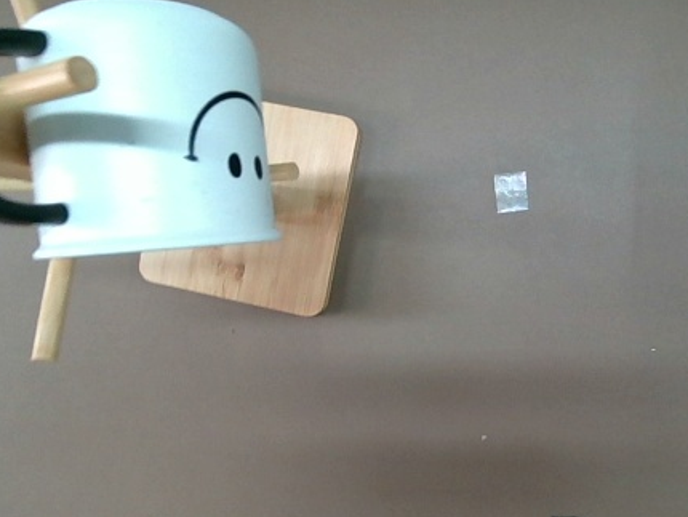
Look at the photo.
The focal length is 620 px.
> 4 inches — is the cup @ x=151, y=125 closer than that to the camera? Return a boolean.
false
> depth of the surface at x=258, y=213
Roughly is fine. Don't use digits.
ten inches
> Where along the depth axis is the small scrap @ x=512, y=192, counting from the camera? Roughly is fine. Don't use digits.
nineteen inches
> Judging by depth only, is the surface at x=624, y=172 nearer to the viewer than the surface at x=58, y=168? Return a boolean.
false
